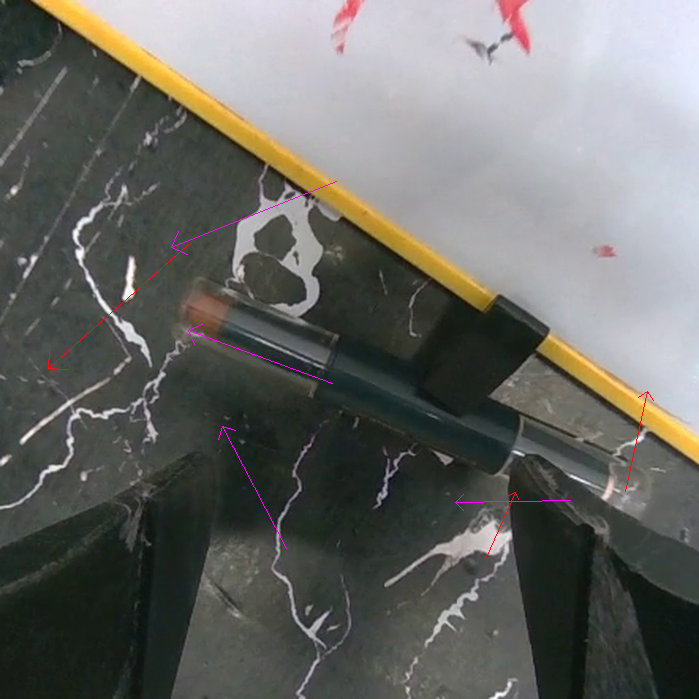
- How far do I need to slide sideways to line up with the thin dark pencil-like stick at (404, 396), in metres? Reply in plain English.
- For the thin dark pencil-like stick at (404, 396): 0.010 m right.
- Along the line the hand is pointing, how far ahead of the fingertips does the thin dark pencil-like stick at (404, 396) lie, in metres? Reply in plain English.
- About 0.020 m, forward only.
